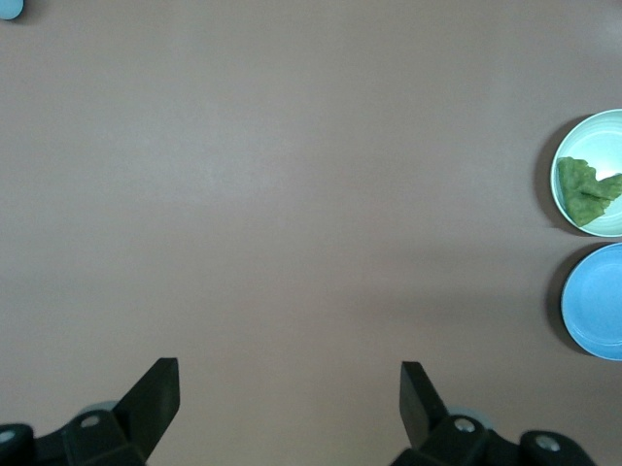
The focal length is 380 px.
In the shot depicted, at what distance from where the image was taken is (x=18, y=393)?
66.9 cm

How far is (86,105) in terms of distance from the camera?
624 millimetres

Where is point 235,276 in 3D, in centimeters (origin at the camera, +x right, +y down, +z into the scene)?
(-13.3, 6.6, 64.0)

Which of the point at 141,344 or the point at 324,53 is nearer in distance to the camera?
the point at 324,53

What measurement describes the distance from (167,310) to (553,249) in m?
0.661

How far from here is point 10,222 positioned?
64.3cm

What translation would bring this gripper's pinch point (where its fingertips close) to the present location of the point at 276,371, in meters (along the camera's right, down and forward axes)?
(-0.055, 0.171, 0.488)

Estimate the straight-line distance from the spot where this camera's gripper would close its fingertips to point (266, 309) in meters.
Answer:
0.488

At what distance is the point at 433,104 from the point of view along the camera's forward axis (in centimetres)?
60.8

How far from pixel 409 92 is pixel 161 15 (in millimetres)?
423

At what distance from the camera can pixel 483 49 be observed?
0.599 metres

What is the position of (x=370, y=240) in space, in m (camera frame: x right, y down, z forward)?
(0.094, 0.005, 0.629)

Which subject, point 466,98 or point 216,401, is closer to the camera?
point 466,98

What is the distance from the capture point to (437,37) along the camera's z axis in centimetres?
60.0

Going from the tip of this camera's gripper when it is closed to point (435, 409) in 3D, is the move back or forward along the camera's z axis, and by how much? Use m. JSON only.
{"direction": "back", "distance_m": 0.049}

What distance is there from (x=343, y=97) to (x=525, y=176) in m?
0.325

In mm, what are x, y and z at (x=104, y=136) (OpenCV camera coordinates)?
(-351, -169, 627)

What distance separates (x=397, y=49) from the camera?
603mm

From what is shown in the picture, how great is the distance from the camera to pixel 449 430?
0.103 m

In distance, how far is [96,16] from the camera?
61.1 centimetres

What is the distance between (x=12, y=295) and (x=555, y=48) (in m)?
1.002

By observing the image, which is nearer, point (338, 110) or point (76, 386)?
point (338, 110)

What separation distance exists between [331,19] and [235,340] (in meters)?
0.555

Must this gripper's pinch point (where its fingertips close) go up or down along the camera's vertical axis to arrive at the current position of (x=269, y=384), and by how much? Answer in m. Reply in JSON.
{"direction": "down", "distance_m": 0.195}

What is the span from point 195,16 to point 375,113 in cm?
33.1
